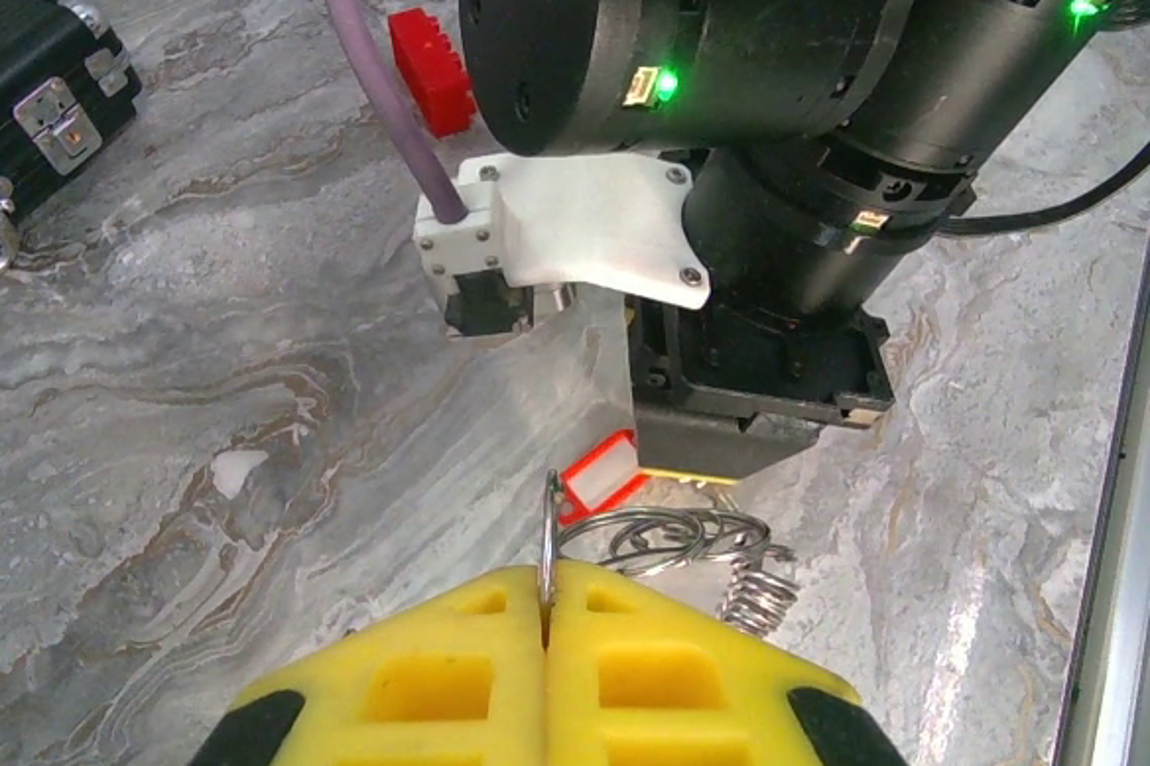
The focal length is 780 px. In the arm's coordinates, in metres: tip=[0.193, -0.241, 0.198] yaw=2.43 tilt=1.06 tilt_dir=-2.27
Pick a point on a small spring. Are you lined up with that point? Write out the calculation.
Small spring: pixel (753, 591)
Where the gripper would land if lowered straight down: (553, 762)
Offset right in the image: about 0.071 m
Offset up in the image: about 0.052 m
Image right, in the arm's axes = (cos(yaw), sin(yaw)) = (cos(2.43), sin(2.43)) = (-0.757, 0.653)
Image up, in the arm's axes = (-sin(yaw), cos(yaw)) = (-0.653, -0.757)
Move = offset right * image right + offset up * image up = 0.071 * (-0.757, 0.653) + 0.052 * (-0.653, -0.757) = (-0.088, 0.007) m
New position = tip + move = (0.193, -0.241) + (-0.088, 0.007) = (0.105, -0.234) m
Distance to move = sqrt((-0.088)^2 + 0.007^2) = 0.088 m
Lined up (within 0.02 m)? 0.088 >= 0.02, so no
